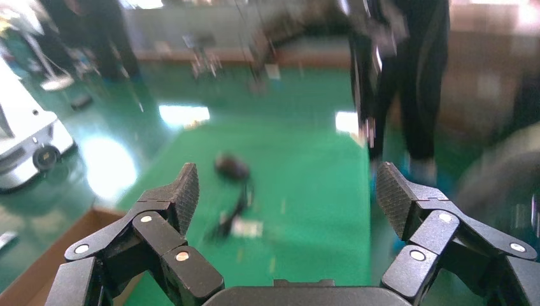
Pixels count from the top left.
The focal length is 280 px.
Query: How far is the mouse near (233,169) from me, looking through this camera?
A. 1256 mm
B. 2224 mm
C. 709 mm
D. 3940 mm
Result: C
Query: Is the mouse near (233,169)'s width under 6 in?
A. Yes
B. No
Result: A
